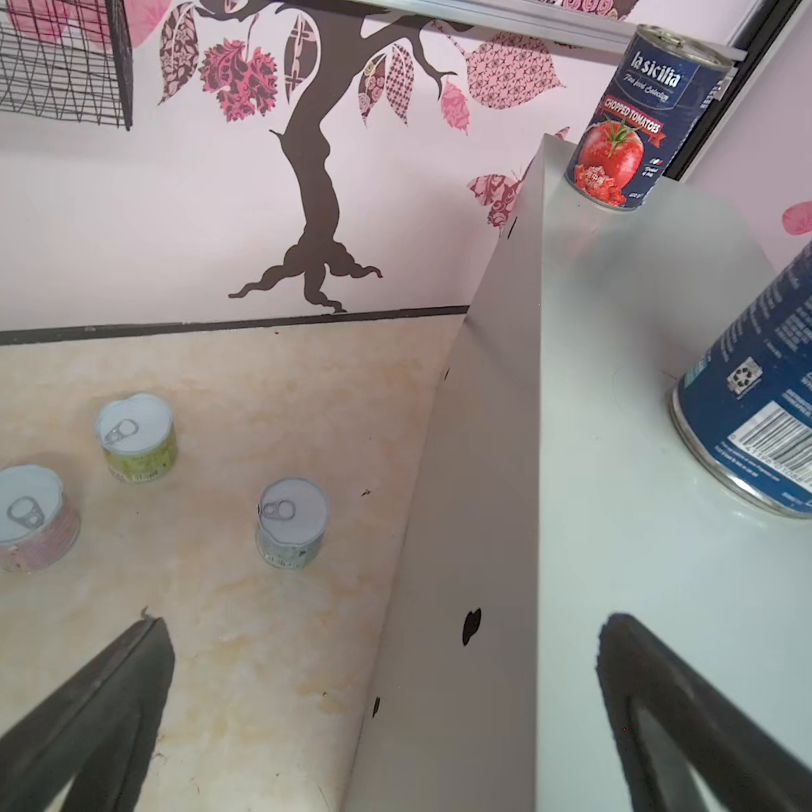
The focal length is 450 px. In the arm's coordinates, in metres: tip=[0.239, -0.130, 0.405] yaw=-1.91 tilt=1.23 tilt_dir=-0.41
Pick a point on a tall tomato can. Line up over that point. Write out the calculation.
Tall tomato can: pixel (672, 72)
Spot straight below the gripper: (284, 798)
Error right in the picture ≈ 0.206 m
Error up in the picture ≈ 0.344 m
Picture right, in the arm's axes = (cos(yaw), sin(yaw)) = (cos(-1.91), sin(-1.91)) = (-0.333, -0.943)
Picture up, in the arm's axes = (-sin(yaw), cos(yaw)) = (0.943, -0.333)
Move = error right × picture right + error up × picture up = 0.206 × (-0.333, -0.943) + 0.344 × (0.943, -0.333) = (0.256, -0.309) m
Target = tip + move = (0.239, -0.130) + (0.256, -0.309) = (0.495, -0.439) m
Distance to move = √(0.256² + (-0.309)²) = 0.401 m
Lined up already (within 0.02 m)? 0.401 ≥ 0.02, so no
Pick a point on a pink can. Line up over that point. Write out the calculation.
Pink can: pixel (23, 522)
Spot straight below the gripper: (284, 798)
Error right in the picture ≈ -0.257 m
Error up in the picture ≈ 0.171 m
Picture right, in the arm's axes = (cos(yaw), sin(yaw)) = (cos(-1.91), sin(-1.91)) = (-0.333, -0.943)
Picture up, in the arm's axes = (-sin(yaw), cos(yaw)) = (0.943, -0.333)
Move = error right × picture right + error up × picture up = -0.257 × (-0.333, -0.943) + 0.171 × (0.943, -0.333) = (0.247, 0.185) m
Target = tip + move = (0.239, -0.130) + (0.247, 0.185) = (0.486, 0.055) m
Distance to move = √(0.247² + 0.185²) = 0.309 m
Lined up already (within 0.02 m)? 0.309 ≥ 0.02, so no
